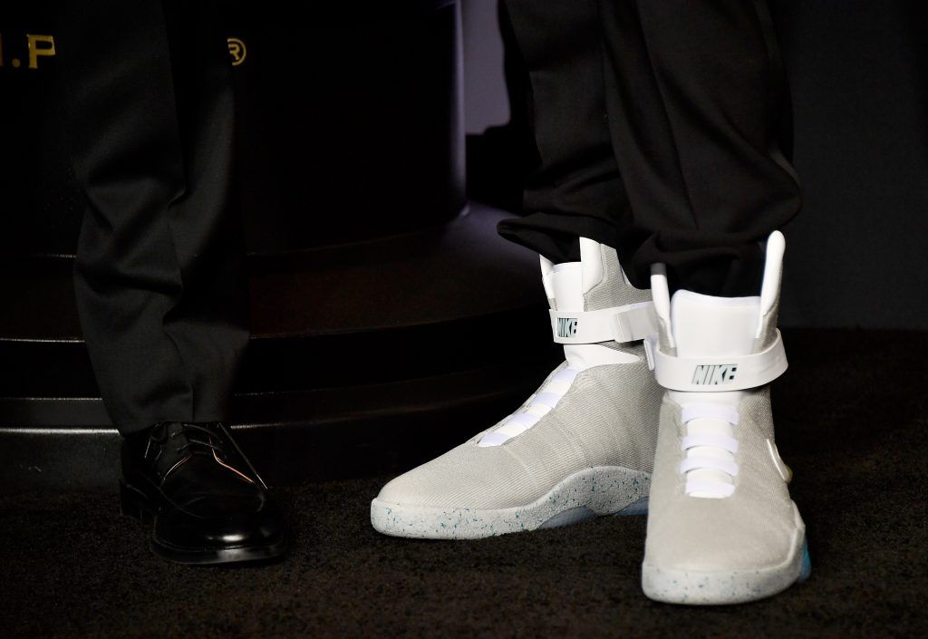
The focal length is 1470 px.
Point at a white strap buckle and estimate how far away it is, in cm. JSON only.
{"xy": [718, 368], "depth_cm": 105.9}
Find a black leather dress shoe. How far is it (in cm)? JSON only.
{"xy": [199, 495], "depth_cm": 111.6}
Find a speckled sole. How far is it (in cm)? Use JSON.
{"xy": [529, 517], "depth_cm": 112.4}
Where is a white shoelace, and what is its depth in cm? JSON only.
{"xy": [533, 409], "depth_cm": 117.1}
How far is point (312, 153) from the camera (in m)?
1.455
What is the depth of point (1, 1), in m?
1.340
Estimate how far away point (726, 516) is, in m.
1.003
